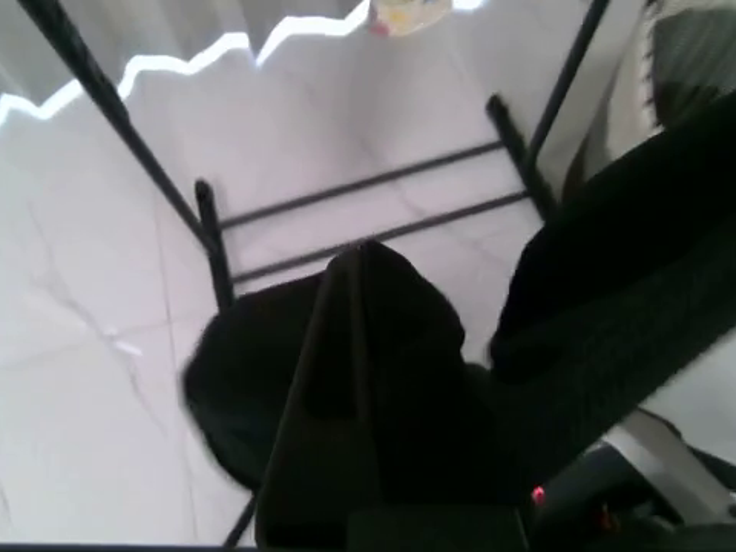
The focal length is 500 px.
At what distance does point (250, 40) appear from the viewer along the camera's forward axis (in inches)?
49.95

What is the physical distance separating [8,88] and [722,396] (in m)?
1.715

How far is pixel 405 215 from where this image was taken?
3.640 ft

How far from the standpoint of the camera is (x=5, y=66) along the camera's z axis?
1129 millimetres

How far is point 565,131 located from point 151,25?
1.011m

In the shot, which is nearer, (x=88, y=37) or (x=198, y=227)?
(x=198, y=227)

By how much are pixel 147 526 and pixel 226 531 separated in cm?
14.5

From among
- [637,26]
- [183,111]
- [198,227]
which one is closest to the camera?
[637,26]

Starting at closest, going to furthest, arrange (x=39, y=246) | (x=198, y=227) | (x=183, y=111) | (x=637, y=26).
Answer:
(x=637, y=26) < (x=198, y=227) < (x=39, y=246) < (x=183, y=111)

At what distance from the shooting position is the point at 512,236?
1085 mm

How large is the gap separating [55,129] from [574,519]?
4.486 feet

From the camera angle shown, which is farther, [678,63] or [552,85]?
[552,85]

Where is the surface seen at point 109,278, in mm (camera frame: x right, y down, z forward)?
(-571, 5, 1055)

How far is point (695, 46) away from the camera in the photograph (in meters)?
0.978

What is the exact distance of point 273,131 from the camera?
3.928 ft

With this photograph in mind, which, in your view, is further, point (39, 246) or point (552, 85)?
point (552, 85)

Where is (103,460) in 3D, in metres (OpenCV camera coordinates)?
(-0.508, 0.355, 0.911)

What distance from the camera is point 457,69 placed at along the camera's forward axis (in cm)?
126.2

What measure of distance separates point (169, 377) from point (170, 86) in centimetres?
75.3

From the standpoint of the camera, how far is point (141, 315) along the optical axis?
102.3cm

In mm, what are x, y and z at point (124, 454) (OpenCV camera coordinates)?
(-467, 343, 916)

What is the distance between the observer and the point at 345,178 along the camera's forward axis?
1146 mm

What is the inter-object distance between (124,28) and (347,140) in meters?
0.605
